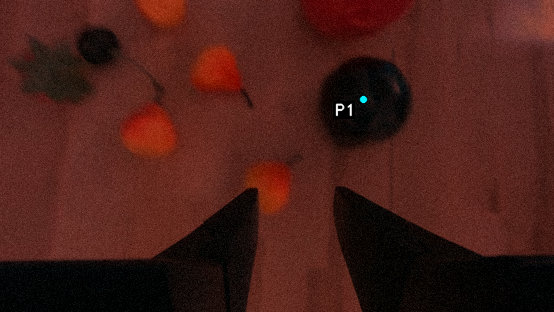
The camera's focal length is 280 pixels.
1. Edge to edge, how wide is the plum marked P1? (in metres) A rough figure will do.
approx. 0.05 m
